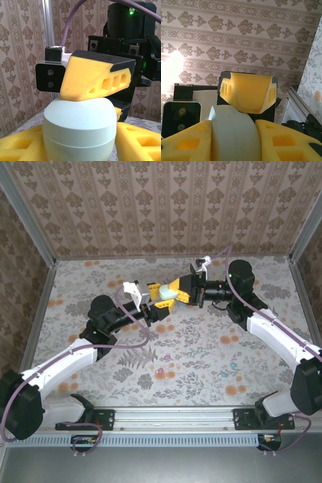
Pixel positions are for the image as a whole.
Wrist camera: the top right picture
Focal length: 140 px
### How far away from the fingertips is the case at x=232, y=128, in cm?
About 2.0 cm

